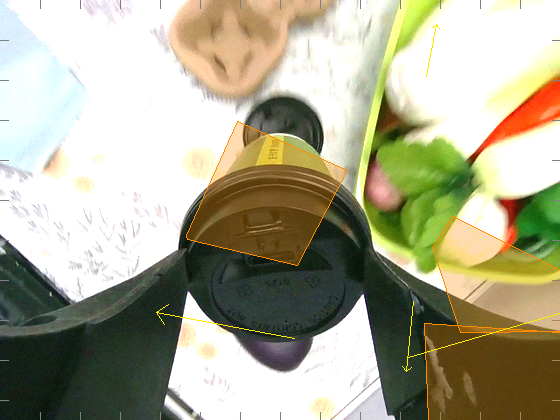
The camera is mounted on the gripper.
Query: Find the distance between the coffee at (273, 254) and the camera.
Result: Around 14.3 cm
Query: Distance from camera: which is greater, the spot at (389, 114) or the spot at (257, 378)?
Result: The spot at (257, 378)
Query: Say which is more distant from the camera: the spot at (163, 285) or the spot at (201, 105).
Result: The spot at (201, 105)
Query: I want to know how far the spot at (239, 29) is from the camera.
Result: Around 37.8 cm
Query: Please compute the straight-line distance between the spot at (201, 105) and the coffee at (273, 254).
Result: Around 31.6 cm
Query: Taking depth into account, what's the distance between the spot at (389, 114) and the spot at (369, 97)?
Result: Around 7.9 cm
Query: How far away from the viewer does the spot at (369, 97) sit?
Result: Around 42.1 cm
